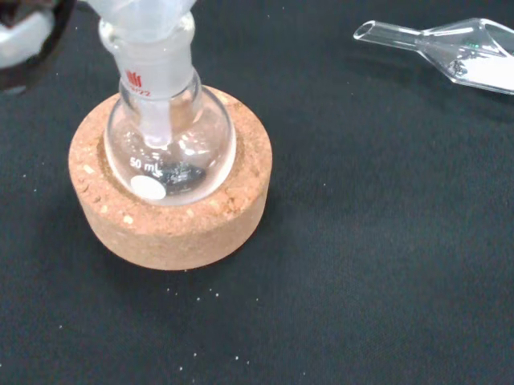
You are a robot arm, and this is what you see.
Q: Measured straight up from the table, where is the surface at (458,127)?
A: It's 0 mm up.
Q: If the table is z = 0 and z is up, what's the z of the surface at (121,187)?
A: Its height is 31 mm.
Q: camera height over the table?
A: It's 180 mm up.
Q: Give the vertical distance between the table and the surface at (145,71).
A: It's 77 mm up.
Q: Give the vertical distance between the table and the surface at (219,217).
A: Its height is 30 mm.
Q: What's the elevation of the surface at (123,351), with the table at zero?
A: It's 0 mm up.
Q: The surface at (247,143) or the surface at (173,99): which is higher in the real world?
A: The surface at (173,99) is higher.
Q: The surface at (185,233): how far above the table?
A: Its height is 29 mm.
